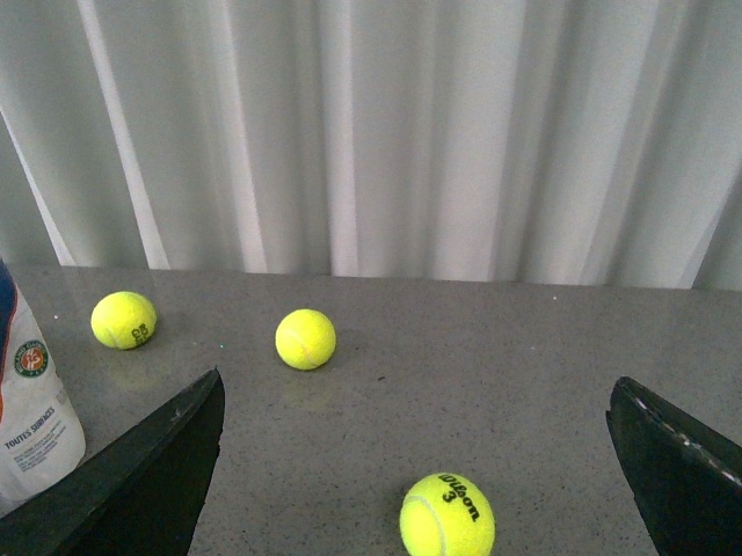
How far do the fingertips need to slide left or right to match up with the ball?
right by 4.2 centimeters
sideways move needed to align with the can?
left by 27.0 centimeters
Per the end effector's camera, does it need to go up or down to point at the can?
down
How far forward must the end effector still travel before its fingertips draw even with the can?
17.9 centimeters
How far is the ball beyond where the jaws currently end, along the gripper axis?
11.2 centimeters
